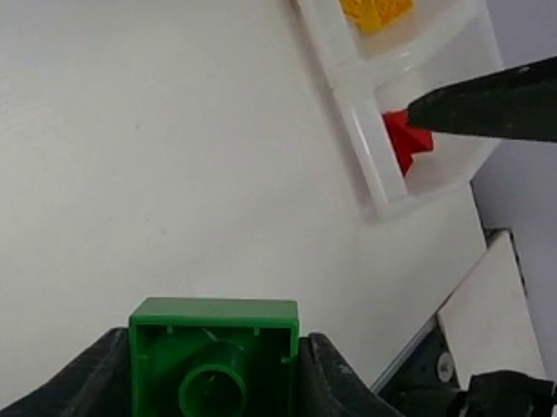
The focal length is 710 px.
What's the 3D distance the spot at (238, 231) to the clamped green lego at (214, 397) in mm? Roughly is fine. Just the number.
373
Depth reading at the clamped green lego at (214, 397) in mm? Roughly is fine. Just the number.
132
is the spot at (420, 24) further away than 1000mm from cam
no
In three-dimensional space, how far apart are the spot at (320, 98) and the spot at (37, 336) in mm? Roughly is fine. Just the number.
308
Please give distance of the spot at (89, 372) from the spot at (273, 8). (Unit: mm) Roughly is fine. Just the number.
472
